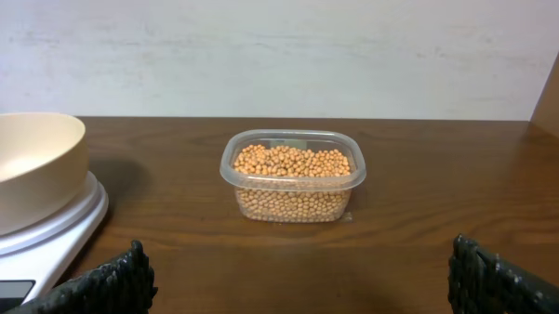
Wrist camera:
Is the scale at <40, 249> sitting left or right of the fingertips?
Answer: From what I can see, left.
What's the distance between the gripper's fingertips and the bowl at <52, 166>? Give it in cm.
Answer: approx 27.2 cm
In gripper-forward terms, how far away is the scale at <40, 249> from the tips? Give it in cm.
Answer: The scale at <40, 249>: 14.8 cm.
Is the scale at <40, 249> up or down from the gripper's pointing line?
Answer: It's down.
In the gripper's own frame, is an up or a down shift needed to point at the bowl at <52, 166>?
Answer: Shift down.
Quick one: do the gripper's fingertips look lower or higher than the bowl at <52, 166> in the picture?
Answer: The gripper's fingertips are lower in the picture.
